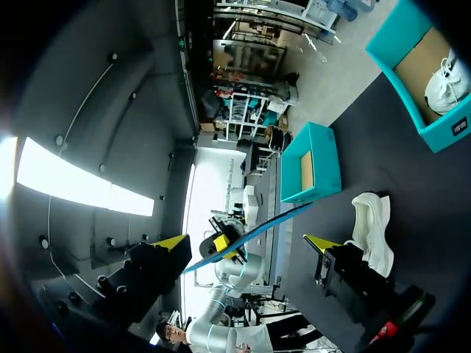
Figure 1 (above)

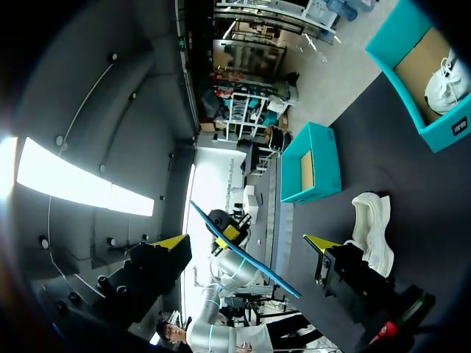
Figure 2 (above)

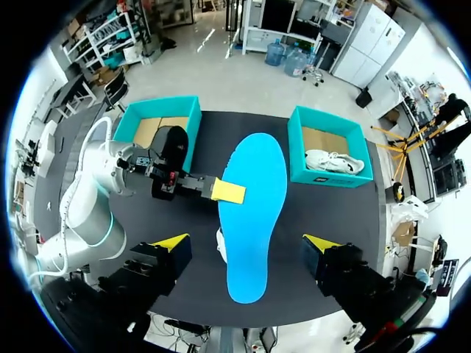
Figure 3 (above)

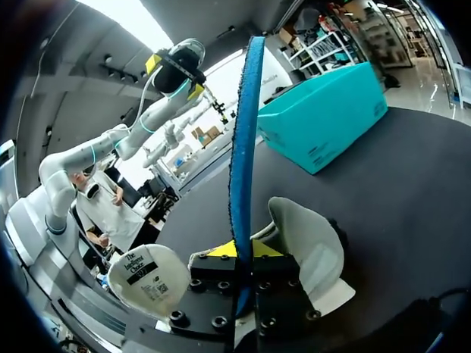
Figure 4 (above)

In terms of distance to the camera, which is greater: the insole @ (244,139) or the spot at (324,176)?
The spot at (324,176)

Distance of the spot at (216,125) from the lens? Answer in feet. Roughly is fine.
14 feet

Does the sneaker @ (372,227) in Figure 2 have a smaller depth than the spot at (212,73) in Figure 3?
Yep

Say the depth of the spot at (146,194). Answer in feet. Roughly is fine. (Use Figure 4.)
16 feet

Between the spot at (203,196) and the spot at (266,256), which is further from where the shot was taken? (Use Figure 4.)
The spot at (203,196)

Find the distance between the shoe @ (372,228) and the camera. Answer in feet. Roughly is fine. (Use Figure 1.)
1 foot

